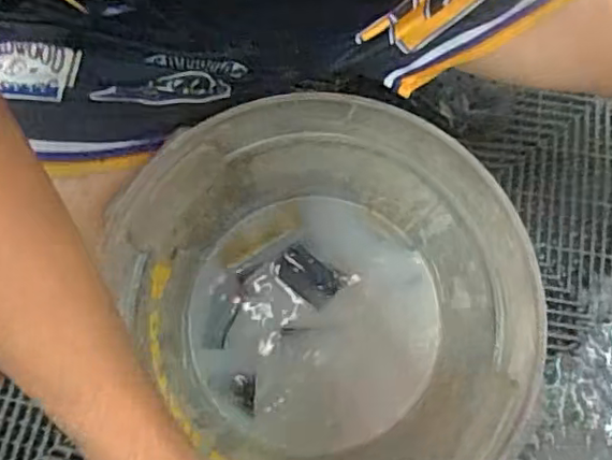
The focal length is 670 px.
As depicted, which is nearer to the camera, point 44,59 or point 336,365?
point 44,59

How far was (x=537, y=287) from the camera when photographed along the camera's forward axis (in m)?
0.465

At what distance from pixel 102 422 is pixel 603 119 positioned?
66.5 centimetres

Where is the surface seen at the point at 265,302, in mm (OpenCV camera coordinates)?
(-41, 74, 717)

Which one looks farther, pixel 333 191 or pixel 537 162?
pixel 537 162

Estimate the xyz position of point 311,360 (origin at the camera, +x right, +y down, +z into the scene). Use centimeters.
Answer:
(0.8, 13.1, 70.1)

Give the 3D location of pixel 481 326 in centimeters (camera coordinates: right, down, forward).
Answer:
(14.8, 7.9, 56.1)

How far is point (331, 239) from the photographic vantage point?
724 millimetres

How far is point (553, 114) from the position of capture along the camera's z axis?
0.785 m

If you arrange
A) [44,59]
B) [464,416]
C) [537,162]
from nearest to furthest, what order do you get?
[44,59], [464,416], [537,162]

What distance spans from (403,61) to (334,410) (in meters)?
0.350

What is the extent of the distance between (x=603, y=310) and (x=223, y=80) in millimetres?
508

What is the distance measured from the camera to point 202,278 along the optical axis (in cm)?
71.2

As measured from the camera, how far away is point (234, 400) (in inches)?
27.45

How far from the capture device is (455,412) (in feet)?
1.834

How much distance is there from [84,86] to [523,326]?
359 mm

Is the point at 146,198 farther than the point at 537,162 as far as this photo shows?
No

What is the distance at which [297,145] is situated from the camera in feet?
1.844

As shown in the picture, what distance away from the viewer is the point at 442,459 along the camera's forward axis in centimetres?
51.9

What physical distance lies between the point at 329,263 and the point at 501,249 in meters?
0.249

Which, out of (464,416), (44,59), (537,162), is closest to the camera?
(44,59)

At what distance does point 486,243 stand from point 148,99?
0.285 meters

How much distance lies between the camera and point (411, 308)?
2.310 feet
